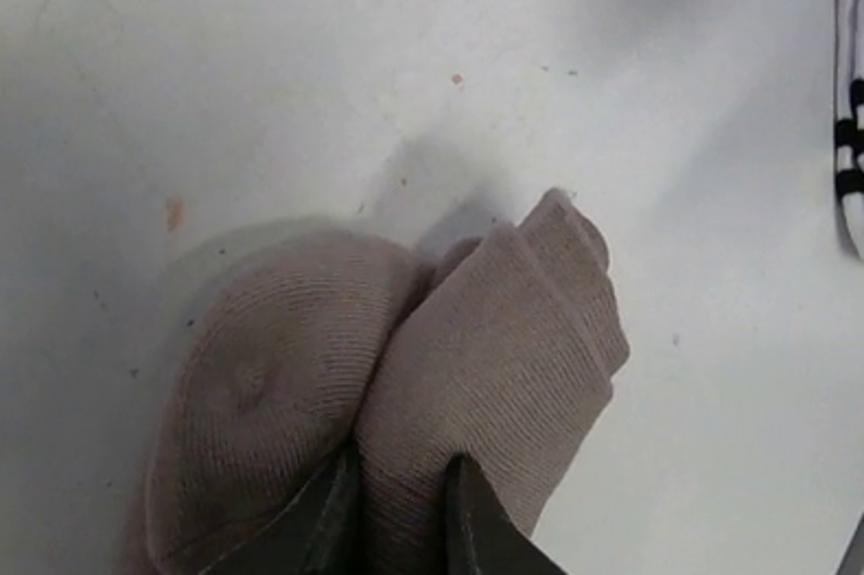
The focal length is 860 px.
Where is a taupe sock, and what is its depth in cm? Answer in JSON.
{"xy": [281, 364], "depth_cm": 13.9}
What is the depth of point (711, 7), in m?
0.250
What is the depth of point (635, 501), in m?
0.232
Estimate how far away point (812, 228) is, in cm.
29.7
